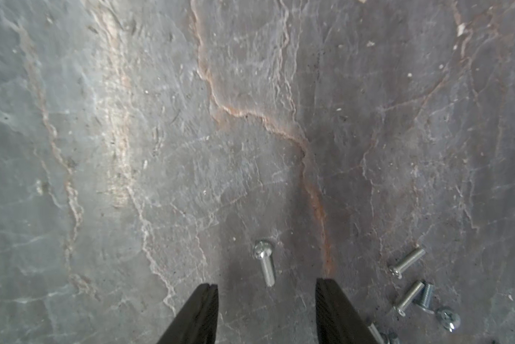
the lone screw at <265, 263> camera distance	13.0 centimetres
